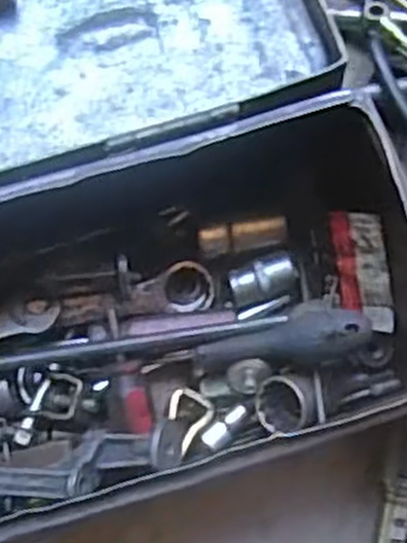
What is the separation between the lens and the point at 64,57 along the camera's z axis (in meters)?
0.444

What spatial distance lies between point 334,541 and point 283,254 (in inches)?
7.31

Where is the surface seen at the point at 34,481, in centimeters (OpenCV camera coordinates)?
(-9.1, 11.4, 43.7)

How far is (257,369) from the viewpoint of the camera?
0.470 metres

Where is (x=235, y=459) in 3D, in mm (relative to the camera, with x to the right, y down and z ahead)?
(15, 85, 368)

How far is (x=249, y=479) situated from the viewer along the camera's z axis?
519mm

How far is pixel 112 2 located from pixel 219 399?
23.3cm

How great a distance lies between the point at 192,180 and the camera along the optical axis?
1.670ft

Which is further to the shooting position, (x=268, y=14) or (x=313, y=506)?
(x=313, y=506)

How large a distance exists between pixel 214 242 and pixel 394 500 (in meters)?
0.194

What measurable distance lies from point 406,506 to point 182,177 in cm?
24.6

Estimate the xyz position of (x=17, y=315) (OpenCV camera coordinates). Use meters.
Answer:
(-0.104, 0.025, 0.459)

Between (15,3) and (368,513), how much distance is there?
369mm

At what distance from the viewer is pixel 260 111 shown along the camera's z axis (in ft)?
1.304

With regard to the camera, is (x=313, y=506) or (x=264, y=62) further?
(x=313, y=506)

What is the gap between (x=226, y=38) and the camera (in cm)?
44.2

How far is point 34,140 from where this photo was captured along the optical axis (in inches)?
16.75

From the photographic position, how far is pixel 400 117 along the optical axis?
0.530 m

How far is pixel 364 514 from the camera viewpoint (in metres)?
0.511

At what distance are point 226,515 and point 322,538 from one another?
0.204 feet
